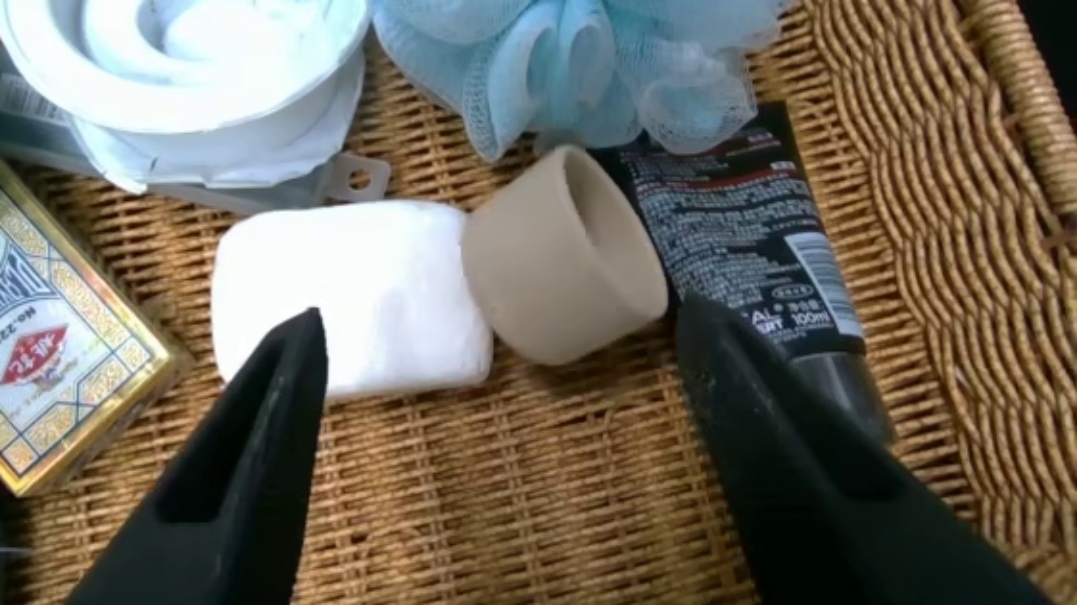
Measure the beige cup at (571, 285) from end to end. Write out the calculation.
Real size ≈ 5.0 cm
Opposite edges: (514, 180), (604, 344)
Size in pixels = √((604 - 514)² + (344 - 180)²) = 187 px
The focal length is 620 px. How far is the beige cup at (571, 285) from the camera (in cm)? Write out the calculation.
Distance from the camera = focal length × real size / size in pixels = 620 × 5.0 / 187 = 16.6 cm
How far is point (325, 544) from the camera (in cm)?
20.1
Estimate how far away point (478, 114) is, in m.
0.173
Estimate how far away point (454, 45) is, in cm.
17.2
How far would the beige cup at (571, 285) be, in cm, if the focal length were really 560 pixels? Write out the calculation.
Distance from the camera = focal length × real size / size in pixels = 560 × 5.0 / 187 = 15.0 cm
